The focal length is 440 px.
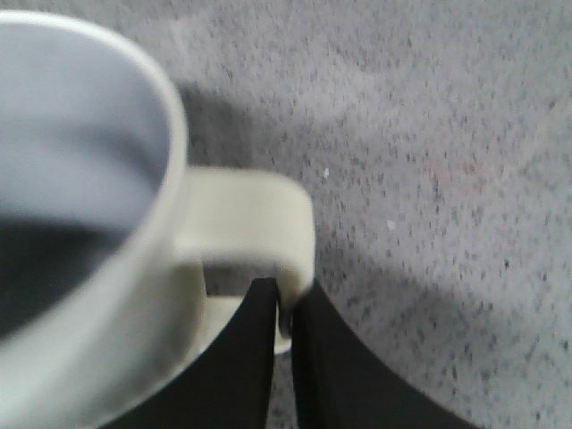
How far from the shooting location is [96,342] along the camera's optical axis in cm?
9.5

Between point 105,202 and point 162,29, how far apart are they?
0.12 metres

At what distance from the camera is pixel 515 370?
161mm

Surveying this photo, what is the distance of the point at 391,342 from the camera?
0.536ft

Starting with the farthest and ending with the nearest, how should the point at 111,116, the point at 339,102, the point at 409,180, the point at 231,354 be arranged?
the point at 339,102 > the point at 409,180 > the point at 111,116 > the point at 231,354

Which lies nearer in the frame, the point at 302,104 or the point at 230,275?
the point at 230,275

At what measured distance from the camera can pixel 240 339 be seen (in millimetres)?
82

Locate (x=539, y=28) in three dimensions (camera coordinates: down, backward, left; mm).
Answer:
(-96, -241, -139)

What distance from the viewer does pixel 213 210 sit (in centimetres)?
9.4

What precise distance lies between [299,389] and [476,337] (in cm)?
9.3

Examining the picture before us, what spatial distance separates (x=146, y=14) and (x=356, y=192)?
0.15 m

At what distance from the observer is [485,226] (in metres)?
0.18

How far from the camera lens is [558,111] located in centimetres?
21.6

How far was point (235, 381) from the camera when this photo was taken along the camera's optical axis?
68 millimetres

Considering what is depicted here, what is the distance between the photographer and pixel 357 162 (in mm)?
197

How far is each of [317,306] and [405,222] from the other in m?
0.10

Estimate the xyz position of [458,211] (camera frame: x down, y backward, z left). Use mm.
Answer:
(3, -187, -74)

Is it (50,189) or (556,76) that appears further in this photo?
(556,76)

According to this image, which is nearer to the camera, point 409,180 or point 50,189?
point 50,189

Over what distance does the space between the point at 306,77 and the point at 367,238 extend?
3.55 inches

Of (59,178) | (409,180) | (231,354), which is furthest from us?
(409,180)

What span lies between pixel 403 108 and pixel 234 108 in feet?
0.27

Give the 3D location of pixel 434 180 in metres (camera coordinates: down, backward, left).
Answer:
(-0.011, -0.194, -0.067)
